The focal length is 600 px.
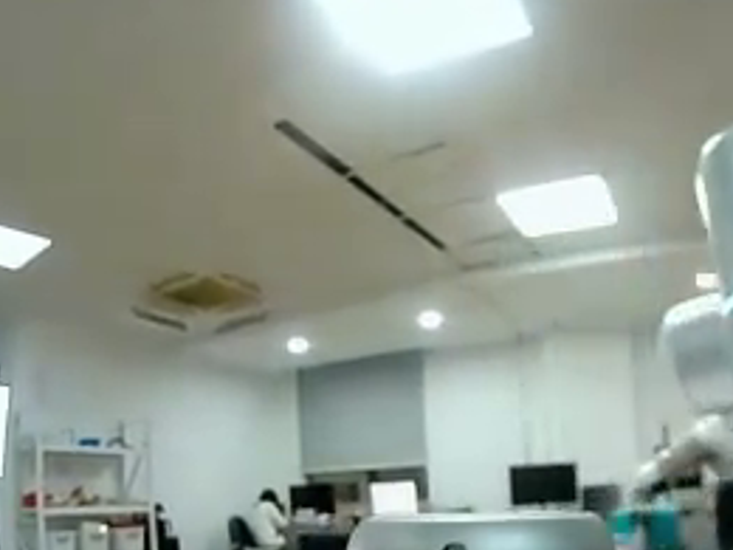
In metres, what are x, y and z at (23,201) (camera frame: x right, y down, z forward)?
(-1.993, -0.544, 3.065)

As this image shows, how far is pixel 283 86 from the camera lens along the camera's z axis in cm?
246.6

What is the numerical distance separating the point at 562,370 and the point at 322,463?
2521 mm

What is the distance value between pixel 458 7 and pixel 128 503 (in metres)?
4.507

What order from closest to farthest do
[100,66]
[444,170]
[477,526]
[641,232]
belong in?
[477,526], [100,66], [444,170], [641,232]

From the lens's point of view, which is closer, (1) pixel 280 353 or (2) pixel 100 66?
(2) pixel 100 66

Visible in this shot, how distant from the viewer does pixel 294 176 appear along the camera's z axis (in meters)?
3.134

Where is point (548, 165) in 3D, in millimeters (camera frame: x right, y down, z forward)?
(924, -610, 3042)

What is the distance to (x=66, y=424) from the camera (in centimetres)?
454.3

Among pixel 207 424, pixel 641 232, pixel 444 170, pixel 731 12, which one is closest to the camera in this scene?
pixel 731 12

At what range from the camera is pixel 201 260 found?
13.304ft

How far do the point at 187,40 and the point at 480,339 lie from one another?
3.978m

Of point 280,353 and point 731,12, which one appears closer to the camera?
point 731,12

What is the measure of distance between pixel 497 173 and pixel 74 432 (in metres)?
3.915

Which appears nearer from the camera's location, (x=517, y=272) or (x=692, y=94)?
(x=692, y=94)

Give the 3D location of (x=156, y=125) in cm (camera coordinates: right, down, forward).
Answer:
(-99.3, -73.5, 264.0)

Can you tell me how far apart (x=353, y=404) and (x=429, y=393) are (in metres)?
0.804

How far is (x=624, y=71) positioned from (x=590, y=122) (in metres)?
0.398

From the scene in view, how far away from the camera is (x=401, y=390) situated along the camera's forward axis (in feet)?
18.333

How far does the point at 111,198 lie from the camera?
317.4 centimetres

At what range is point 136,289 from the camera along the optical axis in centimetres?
441.9

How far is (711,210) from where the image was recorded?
316 millimetres

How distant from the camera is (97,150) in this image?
9.003 ft
